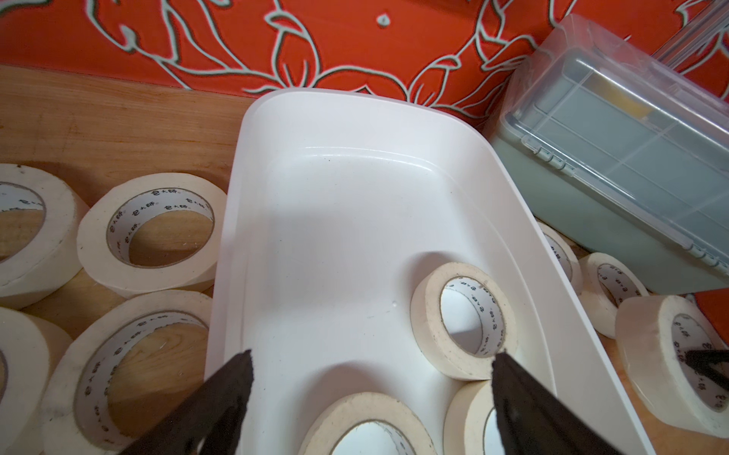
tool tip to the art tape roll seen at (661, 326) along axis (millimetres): 148
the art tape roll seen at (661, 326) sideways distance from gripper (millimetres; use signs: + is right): 340
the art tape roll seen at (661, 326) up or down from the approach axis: down
